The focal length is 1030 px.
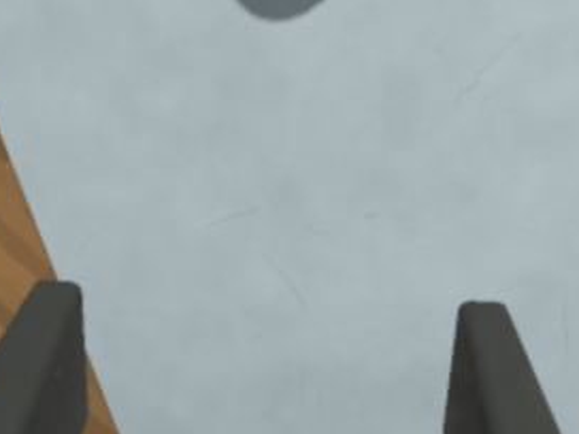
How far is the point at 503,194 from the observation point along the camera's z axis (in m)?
0.37

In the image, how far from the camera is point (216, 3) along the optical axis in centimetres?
34.0

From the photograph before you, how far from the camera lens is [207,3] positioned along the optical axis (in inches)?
13.40

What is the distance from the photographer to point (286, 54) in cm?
34.7

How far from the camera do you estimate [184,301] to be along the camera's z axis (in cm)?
38.6

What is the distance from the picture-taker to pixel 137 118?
357 mm

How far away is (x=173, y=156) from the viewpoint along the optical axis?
1.189 feet

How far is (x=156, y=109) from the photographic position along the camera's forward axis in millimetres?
355
